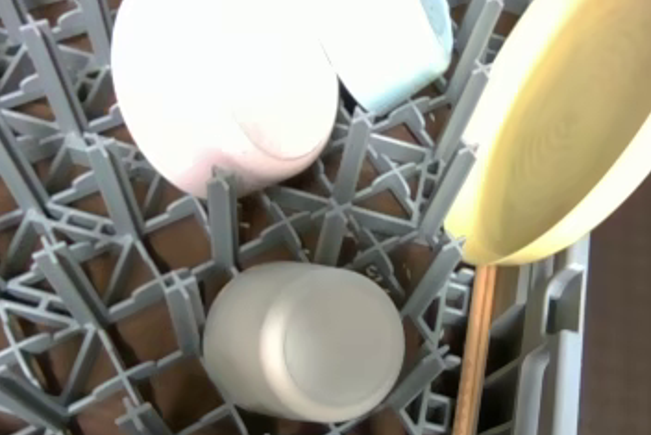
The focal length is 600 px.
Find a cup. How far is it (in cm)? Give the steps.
Position in the image: (304, 339)
Edges: (291, 419), (317, 266)
Size in pixels = √((317 - 291)² + (419 - 266)²) = 155 px
Physical size ≈ 5.7 cm
Distance from the camera = focal length × physical size / size in pixels = 600 × 5.7 / 155 = 22.1 cm
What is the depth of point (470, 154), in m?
0.283
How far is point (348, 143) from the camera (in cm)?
29.7
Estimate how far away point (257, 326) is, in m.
0.221
